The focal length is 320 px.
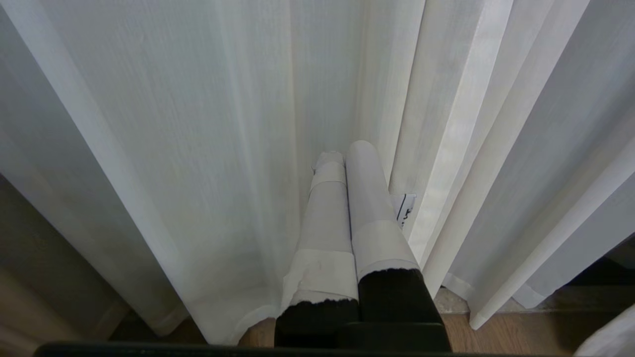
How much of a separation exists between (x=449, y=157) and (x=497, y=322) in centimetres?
75.0

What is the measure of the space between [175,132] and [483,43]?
393 mm

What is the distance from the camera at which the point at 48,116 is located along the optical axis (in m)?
0.421

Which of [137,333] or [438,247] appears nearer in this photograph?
[438,247]

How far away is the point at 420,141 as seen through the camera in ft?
1.269

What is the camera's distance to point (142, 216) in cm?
49.8

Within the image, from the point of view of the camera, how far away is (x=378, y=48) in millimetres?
331

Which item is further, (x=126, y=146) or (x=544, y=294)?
(x=544, y=294)

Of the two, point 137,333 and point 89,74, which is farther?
point 137,333

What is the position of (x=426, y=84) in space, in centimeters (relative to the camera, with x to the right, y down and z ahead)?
(11.4, -10.2, 34.0)

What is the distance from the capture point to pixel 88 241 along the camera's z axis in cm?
57.3

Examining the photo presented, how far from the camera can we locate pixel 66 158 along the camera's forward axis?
1.526 ft

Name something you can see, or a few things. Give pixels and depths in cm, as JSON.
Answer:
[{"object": "wooden floor", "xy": [546, 322], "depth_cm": 89.9}]

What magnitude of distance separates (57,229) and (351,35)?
0.563m

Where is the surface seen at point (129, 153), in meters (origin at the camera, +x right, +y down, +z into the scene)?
(-0.258, -0.036, 0.431)

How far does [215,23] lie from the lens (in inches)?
14.36

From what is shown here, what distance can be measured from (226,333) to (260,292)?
0.433 feet

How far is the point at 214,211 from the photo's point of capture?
0.589 metres
